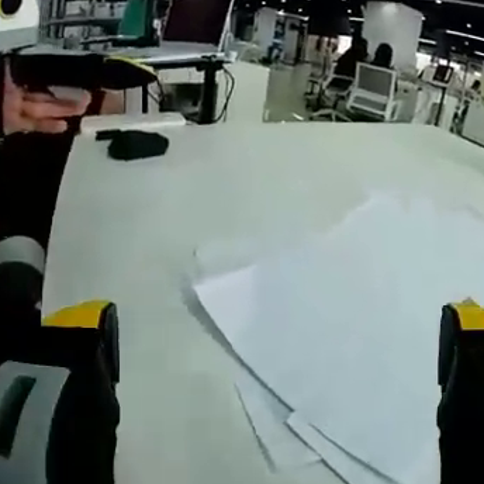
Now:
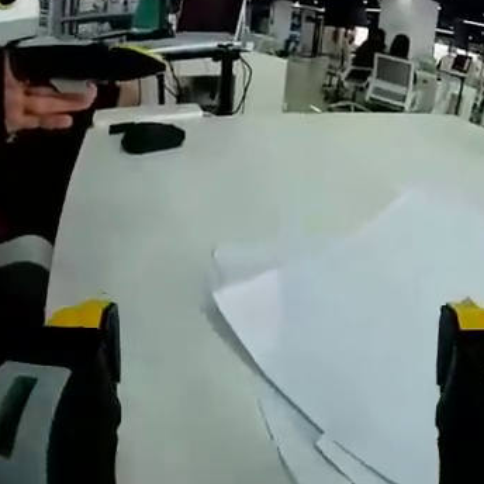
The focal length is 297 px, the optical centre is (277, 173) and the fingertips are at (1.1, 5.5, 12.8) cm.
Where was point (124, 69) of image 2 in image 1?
[117, 79]
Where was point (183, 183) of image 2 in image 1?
[167, 187]
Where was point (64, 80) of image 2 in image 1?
[61, 88]
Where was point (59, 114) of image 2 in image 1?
[54, 119]
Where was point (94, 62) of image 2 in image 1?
[90, 72]
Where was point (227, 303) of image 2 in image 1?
[207, 296]
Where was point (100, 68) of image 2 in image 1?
[95, 77]
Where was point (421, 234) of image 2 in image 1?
[393, 238]
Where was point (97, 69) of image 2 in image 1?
[92, 78]
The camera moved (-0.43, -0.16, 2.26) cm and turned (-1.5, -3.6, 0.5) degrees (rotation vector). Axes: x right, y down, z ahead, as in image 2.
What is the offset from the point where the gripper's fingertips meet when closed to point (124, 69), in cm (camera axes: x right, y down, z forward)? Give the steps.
Same point in image 1: (117, 79)
Lens distortion: too large to triangulate
Estimated depth ~ 18.3 cm
Right of the camera ~ -11.0 cm
Down from the camera ~ -7.5 cm
Offset = (right, down, depth) - fingertips = (-11.0, -7.5, 18.3) - (1.1, 5.5, 12.8) = (-12.1, -13.0, 5.5) cm
Between the fingers? no
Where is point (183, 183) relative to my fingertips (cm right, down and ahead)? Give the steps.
Same point in image 1: (167, 187)
Lens distortion: small
Corrected for the turn = (167, 187) rotated by (1.5, 3.6, -0.5) degrees = (188, 180)
Shift in x = 188 - 183 = 5 px, too small to triangulate
Estimated depth ~ 33.5 cm
Right of the camera ~ -11.0 cm
Down from the camera ~ 1.2 cm
Offset = (right, down, depth) - fingertips = (-11.0, 1.2, 33.5) - (1.1, 5.5, 12.8) = (-12.1, -4.3, 20.7) cm
Between the fingers? no
